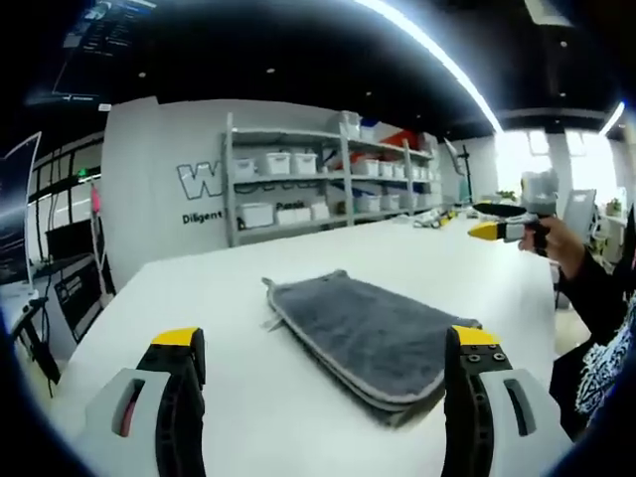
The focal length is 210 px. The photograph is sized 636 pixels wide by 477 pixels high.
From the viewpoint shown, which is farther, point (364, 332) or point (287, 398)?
point (364, 332)

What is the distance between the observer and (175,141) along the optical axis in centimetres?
200.1

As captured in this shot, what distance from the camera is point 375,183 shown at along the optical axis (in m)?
3.980

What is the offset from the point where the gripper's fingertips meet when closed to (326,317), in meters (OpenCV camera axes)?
(0.010, 0.061, 0.156)

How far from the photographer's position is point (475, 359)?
0.201 ft

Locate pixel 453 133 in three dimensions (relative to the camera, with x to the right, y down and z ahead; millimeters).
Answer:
(3591, -2830, 4370)

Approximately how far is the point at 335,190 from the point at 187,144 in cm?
237.3

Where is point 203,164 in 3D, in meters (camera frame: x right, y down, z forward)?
(-1.506, -0.939, 2.273)

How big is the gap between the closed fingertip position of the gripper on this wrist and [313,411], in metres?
0.116

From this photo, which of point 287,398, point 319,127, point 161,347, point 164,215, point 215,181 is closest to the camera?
point 161,347

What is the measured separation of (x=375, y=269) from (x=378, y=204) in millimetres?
2966

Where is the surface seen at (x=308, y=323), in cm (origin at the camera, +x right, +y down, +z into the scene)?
(-1.7, 11.6, 26.9)

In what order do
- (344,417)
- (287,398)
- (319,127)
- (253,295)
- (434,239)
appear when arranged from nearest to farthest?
(344,417) → (287,398) → (253,295) → (434,239) → (319,127)

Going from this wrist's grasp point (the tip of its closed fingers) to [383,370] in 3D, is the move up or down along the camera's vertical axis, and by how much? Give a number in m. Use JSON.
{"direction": "down", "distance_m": 0.074}

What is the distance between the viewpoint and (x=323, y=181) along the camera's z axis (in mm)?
3248

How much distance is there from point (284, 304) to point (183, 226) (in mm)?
2509

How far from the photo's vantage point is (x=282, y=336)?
0.285m

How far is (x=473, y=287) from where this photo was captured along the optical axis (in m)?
0.345

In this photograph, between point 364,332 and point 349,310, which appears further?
point 349,310

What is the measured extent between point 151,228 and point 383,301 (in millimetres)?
2694

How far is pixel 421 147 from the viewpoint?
4.393 m

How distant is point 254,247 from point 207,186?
190.8cm

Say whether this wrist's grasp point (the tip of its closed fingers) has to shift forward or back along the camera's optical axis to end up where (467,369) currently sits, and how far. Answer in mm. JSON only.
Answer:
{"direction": "back", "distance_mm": 67}

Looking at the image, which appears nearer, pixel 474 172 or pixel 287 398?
pixel 287 398

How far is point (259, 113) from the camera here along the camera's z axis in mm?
2602

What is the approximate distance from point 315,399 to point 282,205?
291.0cm

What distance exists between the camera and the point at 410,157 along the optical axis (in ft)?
13.250
